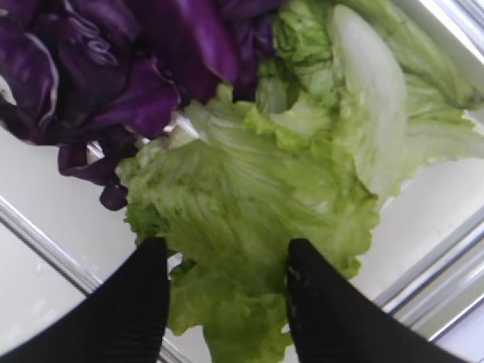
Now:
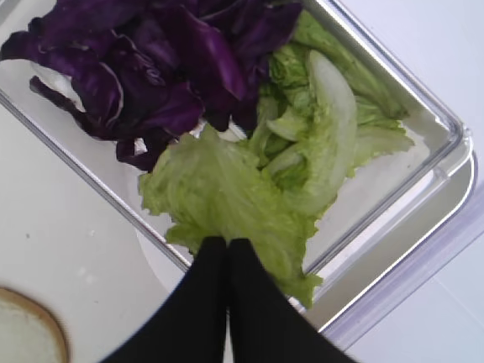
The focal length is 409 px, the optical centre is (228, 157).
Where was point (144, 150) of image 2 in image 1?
[100, 157]
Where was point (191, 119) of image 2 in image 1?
[161, 114]
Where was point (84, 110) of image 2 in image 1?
[15, 103]
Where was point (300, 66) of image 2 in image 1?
[319, 31]
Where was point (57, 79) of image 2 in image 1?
out of view
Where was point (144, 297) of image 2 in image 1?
hidden
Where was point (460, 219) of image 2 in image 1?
out of view
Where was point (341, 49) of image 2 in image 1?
[384, 2]
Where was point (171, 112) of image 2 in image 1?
[134, 103]
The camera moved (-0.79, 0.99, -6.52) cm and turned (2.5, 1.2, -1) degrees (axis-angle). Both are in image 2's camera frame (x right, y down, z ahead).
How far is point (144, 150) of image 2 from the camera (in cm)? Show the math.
In image 1: (100, 157)
Lens distortion: small
Corrected for the turn = (100, 157) rotated by (-2.5, -1.2, 1) degrees = (90, 173)
Parallax in x = 90 − 144 = -54 px
Pixels from centre = 90 − 228 = -138 px
Depth = (focal length × move right − pixels from centre × move ahead) / parallax = (409 × (-0.79) − (-138) × (-6.52)) / (-54) = (-323.11 − 899.76) / (-54) = -1222.87 / (-54) = 22.6 cm
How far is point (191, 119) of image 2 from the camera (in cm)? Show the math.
In image 1: (161, 114)
Lens distortion: small
Corrected for the turn = (161, 114) rotated by (-2.5, -1.2, 1) degrees = (153, 131)
Parallax in x = 153 − 191 = -38 px
Pixels from centre = 153 − 228 = -75 px
Depth = (focal length × move right − pixels from centre × move ahead) / parallax = (409 × (-0.79) − (-75) × (-6.52)) / (-38) = (-323.11 − 489) / (-38) = -812.11 / (-38) = 21.4 cm
